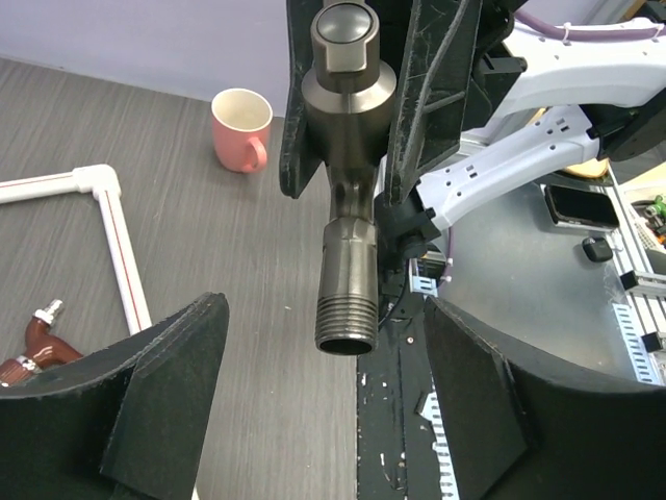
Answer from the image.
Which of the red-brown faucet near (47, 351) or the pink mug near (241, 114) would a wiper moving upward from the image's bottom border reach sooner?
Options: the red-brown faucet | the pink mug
the red-brown faucet
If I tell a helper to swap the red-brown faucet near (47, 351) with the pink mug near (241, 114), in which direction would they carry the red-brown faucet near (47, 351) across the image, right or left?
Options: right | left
right
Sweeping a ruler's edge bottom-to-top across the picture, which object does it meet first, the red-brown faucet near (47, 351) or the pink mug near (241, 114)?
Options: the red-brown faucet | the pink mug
the red-brown faucet
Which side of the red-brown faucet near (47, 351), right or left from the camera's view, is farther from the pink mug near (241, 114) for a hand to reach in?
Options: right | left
left
